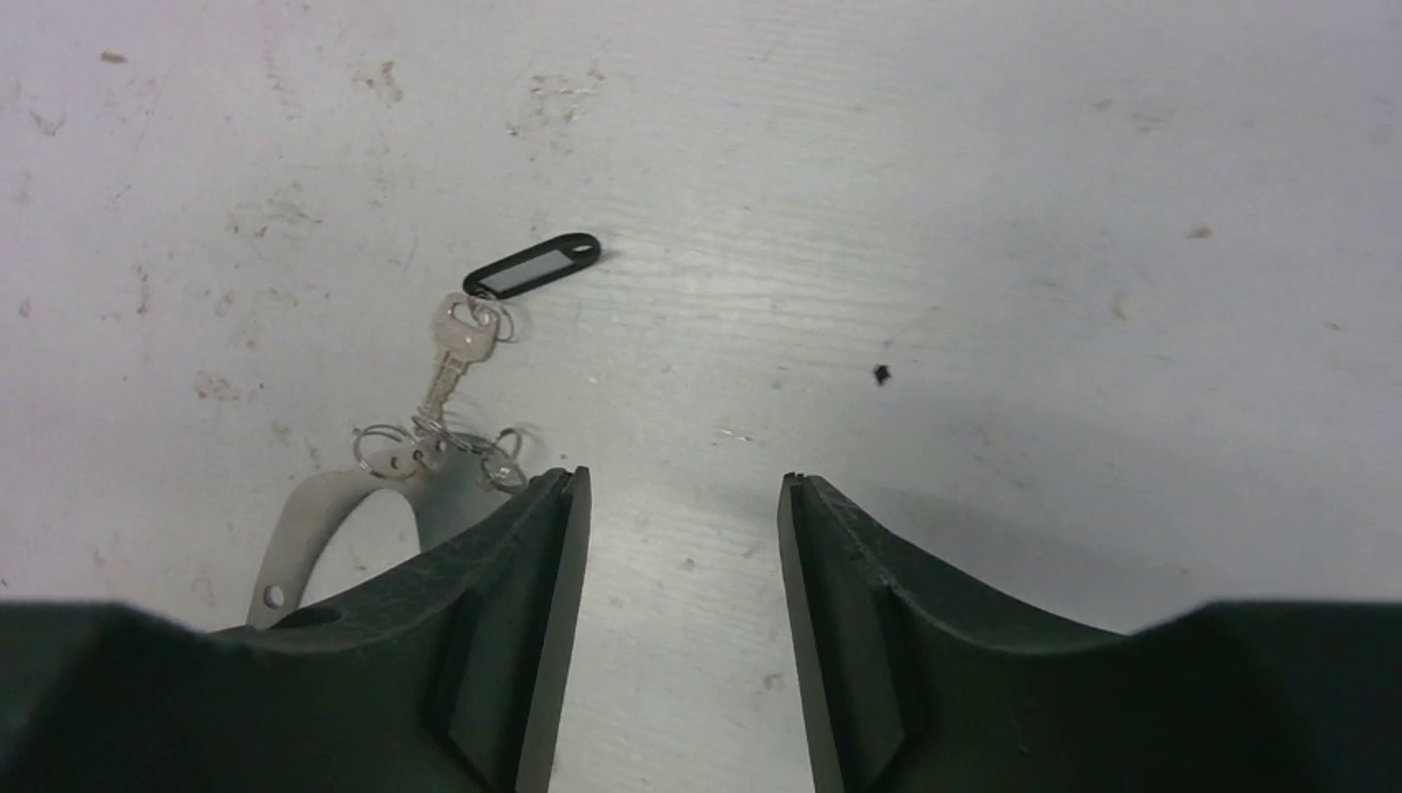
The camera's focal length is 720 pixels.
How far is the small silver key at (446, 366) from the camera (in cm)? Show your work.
Actual span ≈ 4.6 cm
Edge pixels: (420, 419), (477, 305)
Apparent span = sqrt((477 - 420)^2 + (419 - 305)^2) = 127 px
Depth = focal length * actual span / apparent span = 720 * 4.6 / 127 = 26.1 cm
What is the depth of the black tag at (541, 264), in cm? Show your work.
Actual span ≈ 4.7 cm
Edge pixels: (467, 293), (598, 242)
Apparent span = sqrt((598 - 467)^2 + (293 - 242)^2) = 141 px
Depth = focal length * actual span / apparent span = 720 * 4.7 / 141 = 24.0 cm
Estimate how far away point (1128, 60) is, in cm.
20.6
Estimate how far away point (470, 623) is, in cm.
7.5
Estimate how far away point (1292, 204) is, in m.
0.20
